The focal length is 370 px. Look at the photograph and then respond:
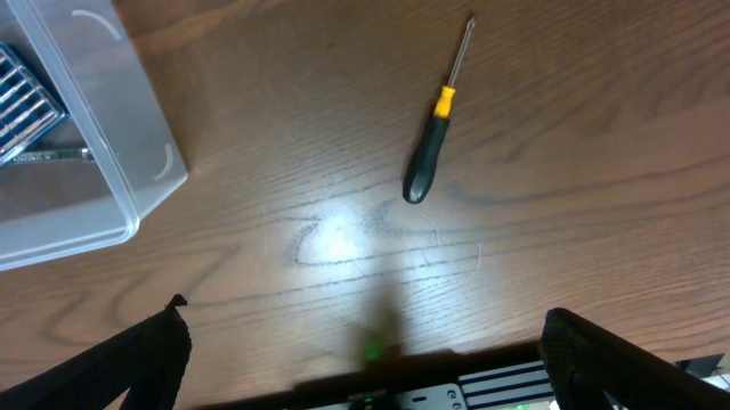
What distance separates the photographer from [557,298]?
14.19 inches

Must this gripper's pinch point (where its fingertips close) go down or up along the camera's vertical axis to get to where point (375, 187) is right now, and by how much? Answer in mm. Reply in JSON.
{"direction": "up", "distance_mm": 49}

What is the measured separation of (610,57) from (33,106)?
46.7 cm

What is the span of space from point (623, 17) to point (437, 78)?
0.14m

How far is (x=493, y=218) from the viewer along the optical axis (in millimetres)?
332

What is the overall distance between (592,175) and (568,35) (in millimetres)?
116

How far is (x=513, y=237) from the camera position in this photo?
33.8cm

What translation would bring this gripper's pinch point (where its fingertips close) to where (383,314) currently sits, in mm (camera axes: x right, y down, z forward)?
(23, 82, 292)

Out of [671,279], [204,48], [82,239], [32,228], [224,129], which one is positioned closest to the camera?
[82,239]

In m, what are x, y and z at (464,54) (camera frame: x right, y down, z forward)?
(0.078, -0.114, 0.280)

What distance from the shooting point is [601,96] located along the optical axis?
28.4 cm

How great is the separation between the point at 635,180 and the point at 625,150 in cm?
2.9

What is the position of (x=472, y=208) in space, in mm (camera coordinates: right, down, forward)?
(99, 5, 330)

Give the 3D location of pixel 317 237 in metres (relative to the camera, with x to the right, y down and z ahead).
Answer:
(-0.042, 0.033, 0.355)

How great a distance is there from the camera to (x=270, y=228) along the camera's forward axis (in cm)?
35.6

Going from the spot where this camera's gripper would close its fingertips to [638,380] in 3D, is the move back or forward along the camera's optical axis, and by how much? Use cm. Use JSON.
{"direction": "back", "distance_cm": 3.2}

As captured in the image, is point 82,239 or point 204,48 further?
point 204,48

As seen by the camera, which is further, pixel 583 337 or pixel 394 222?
pixel 394 222

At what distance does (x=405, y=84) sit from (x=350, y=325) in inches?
9.89

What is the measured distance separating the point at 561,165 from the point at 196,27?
12.46 inches

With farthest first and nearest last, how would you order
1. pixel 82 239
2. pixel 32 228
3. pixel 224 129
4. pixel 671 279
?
1. pixel 32 228
2. pixel 671 279
3. pixel 224 129
4. pixel 82 239

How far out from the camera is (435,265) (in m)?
0.36

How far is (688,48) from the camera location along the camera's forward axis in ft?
0.87

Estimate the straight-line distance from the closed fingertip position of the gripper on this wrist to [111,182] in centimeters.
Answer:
22.2

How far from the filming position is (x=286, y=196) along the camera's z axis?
341mm

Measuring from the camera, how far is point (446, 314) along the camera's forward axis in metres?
0.38

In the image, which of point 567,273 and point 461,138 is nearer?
point 461,138
